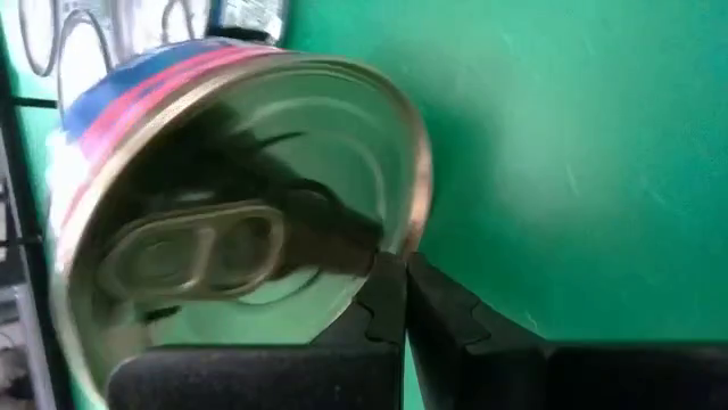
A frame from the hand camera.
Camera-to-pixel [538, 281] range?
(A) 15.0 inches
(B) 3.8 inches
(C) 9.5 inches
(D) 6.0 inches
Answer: (B)
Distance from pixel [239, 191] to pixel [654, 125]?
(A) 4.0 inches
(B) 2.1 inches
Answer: (A)
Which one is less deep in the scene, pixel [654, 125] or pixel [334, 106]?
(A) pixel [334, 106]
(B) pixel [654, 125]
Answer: (B)
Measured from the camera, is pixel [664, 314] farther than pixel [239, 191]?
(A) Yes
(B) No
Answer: (B)
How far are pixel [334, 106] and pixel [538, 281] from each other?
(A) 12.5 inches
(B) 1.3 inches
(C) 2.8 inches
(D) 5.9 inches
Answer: (C)
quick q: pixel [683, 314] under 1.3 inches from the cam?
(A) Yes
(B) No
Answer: (B)
